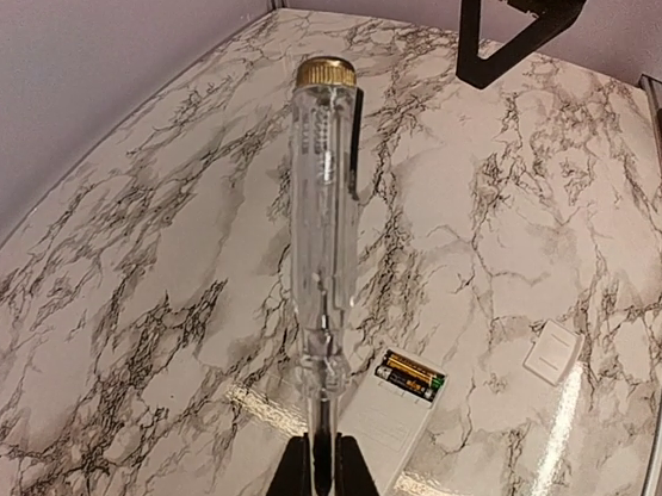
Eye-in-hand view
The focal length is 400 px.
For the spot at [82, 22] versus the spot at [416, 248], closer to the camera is the spot at [416, 248].
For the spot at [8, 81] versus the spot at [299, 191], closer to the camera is the spot at [299, 191].
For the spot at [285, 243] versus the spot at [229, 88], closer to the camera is the spot at [285, 243].
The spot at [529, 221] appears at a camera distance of 35 centimetres.
